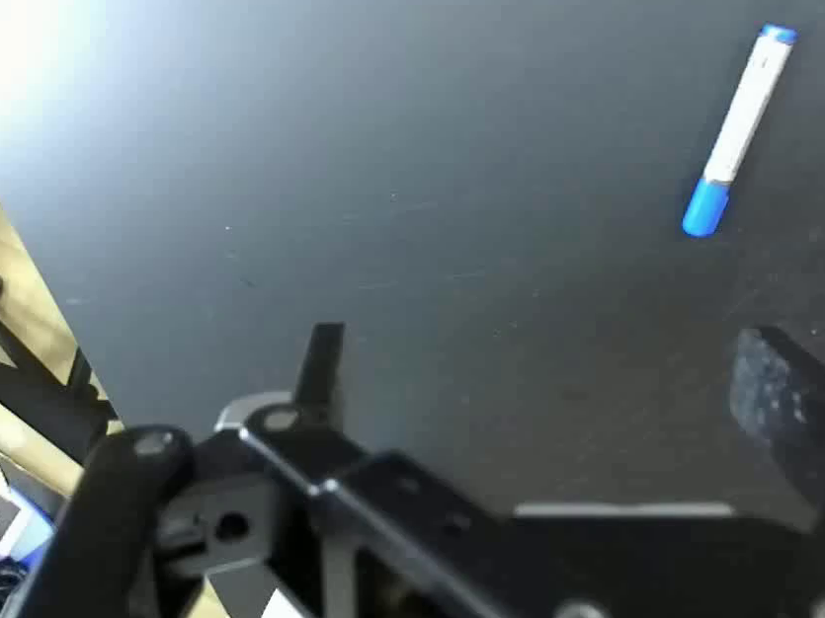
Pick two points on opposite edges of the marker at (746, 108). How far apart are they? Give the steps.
Real size ≈ 13.3 cm
Endpoints: (693, 236), (781, 26)
Apparent size = √((781 − 693)² + (236 − 26)²) = 228 px
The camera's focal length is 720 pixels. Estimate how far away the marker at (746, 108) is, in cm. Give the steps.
Distance from the camera = focal length × real size / apparent size = 720 × 13.3 / 228 = 42.0 cm
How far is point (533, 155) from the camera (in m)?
0.48
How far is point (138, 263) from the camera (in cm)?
60.2
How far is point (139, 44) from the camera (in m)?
0.51
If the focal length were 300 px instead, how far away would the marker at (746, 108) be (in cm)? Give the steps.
Distance from the camera = focal length × real size / apparent size = 300 × 13.3 / 228 = 17.5 cm
